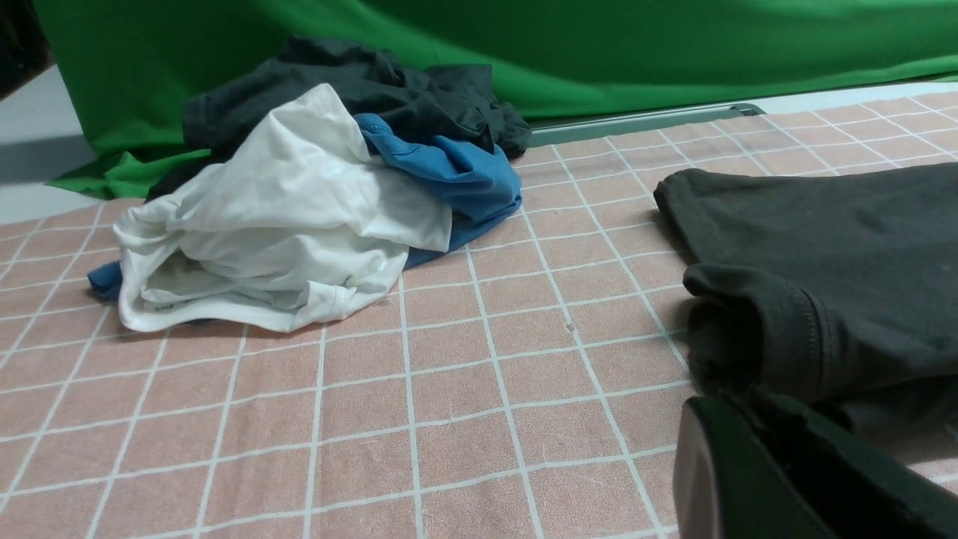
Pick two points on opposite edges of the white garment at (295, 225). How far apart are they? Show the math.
Physical size ≈ 18.0 cm
Opposite edges: (143, 331), (384, 164)
Apparent size = √((384 - 143)² + (331 - 164)²) = 293 px
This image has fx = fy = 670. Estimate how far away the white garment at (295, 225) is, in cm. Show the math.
Distance = focal length × physical size / apparent size = 670 × 18.0 / 293 = 41.2 cm
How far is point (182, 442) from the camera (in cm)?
33.8
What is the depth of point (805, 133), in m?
0.573
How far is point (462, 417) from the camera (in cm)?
33.6
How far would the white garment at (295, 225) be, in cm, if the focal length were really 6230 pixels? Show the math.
Distance = focal length × physical size / apparent size = 6230 × 18.0 / 293 = 382.7 cm
